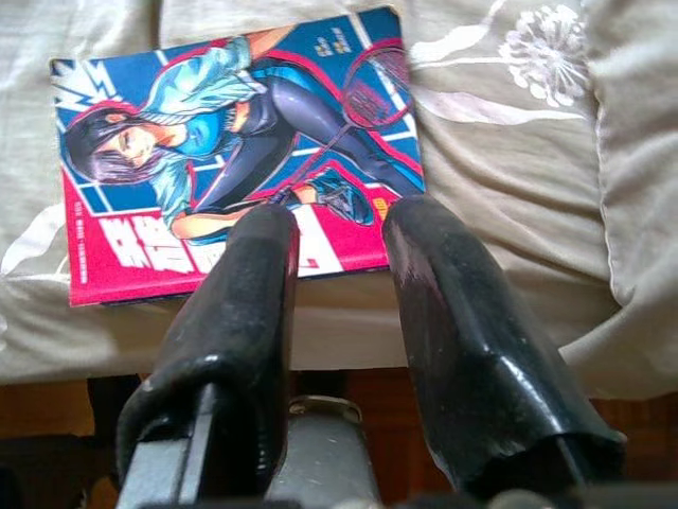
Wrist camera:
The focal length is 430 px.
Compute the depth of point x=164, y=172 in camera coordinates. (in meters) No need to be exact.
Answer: Roughly 0.24 m.
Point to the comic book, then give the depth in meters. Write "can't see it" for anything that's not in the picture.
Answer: x=238, y=143, 0.24 m
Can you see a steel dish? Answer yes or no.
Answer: no
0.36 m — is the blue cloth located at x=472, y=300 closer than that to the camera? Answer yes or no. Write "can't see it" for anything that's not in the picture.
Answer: can't see it
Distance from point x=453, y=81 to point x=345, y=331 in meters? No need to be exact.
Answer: My estimate is 0.16 m.
